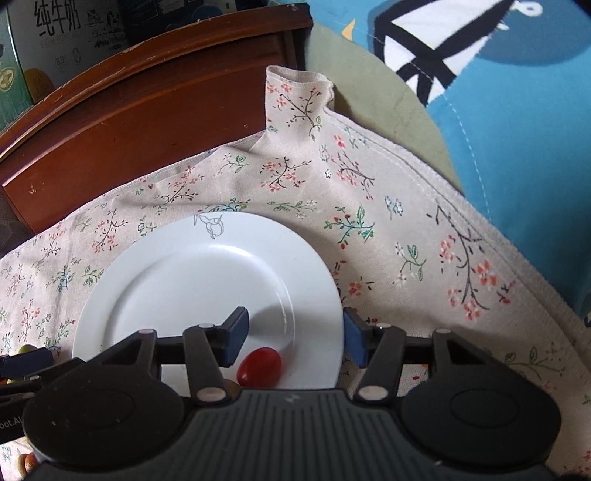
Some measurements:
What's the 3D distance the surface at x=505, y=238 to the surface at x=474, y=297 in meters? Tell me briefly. Estimated: 0.034 metres.
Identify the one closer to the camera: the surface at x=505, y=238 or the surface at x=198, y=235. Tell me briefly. Should be the surface at x=505, y=238.
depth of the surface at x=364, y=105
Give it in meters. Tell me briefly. Maybe 0.166 metres.
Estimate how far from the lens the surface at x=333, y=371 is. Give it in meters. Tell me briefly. Close to 0.117 metres.
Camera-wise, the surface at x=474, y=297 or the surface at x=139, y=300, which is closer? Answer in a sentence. It's the surface at x=474, y=297.
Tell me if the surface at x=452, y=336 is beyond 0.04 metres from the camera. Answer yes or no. Yes
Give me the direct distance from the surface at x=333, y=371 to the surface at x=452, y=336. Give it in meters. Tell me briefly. About 0.058 metres, straight-line.
